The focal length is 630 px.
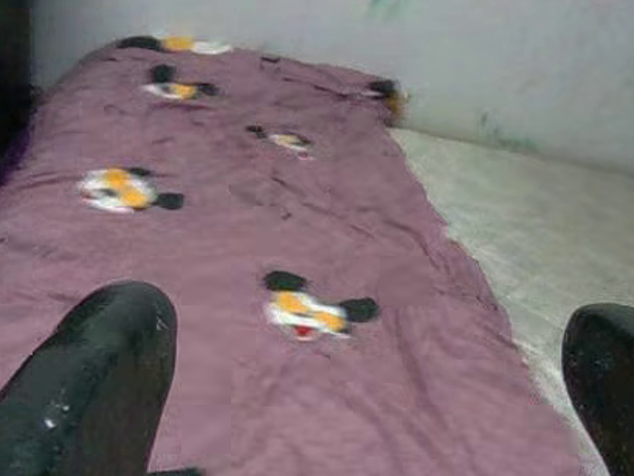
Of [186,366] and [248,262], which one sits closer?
[186,366]

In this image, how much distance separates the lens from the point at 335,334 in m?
0.675

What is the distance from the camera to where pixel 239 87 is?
1.214 m

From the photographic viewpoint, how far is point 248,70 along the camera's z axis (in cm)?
126.9

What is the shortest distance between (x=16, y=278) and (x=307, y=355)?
0.309 m

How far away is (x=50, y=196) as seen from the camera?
803 millimetres

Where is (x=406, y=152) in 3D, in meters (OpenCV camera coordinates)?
(0.183, -0.173, 1.299)

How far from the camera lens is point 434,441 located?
0.556 meters

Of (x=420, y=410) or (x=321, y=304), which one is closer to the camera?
(x=420, y=410)

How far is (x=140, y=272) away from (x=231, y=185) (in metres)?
0.254

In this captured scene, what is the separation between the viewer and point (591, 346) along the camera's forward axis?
0.093 metres

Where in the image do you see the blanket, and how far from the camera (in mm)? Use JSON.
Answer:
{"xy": [301, 374], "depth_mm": 607}

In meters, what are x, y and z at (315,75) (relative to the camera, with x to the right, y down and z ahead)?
(-0.003, -0.334, 1.328)

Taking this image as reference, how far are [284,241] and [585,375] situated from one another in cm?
73.3

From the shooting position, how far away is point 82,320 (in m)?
0.083

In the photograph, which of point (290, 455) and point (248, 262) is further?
point (248, 262)

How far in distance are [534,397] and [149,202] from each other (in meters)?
0.528

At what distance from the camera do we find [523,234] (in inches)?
42.15
